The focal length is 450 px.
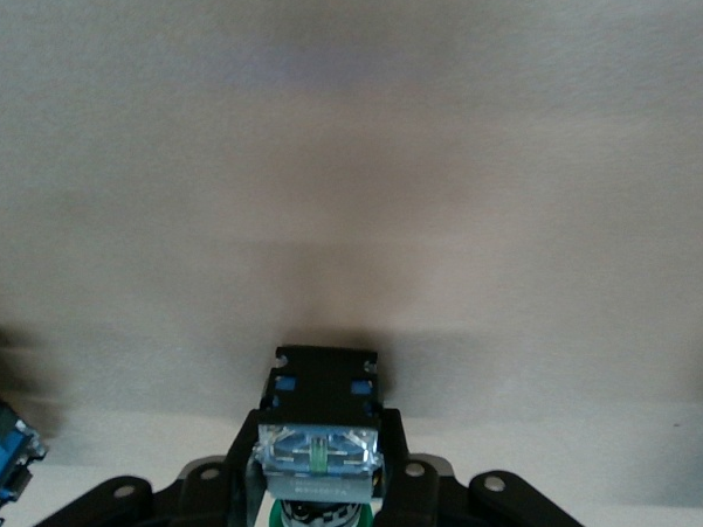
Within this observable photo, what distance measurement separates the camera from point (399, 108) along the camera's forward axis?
0.098 m

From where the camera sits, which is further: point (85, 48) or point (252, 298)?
point (252, 298)

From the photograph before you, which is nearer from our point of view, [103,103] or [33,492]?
[103,103]

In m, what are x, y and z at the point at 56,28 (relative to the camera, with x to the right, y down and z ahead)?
(-0.059, -0.047, 0.091)

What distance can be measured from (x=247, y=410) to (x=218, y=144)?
9.9cm

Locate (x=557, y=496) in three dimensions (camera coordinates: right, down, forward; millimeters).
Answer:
(87, 98, 189)

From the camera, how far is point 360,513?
14.6 cm

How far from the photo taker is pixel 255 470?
0.435ft

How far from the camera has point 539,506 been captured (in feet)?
0.326

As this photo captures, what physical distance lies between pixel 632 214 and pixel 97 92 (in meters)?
0.128

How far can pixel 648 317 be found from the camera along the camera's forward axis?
5.11 inches

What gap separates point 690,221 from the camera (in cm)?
11.1

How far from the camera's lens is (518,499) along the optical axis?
102 millimetres

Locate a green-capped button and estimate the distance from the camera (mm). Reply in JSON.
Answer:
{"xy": [322, 446], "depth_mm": 123}

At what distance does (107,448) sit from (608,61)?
0.208 meters

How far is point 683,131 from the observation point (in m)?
0.099

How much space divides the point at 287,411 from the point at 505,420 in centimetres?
8.2

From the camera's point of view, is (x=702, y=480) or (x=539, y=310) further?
(x=702, y=480)
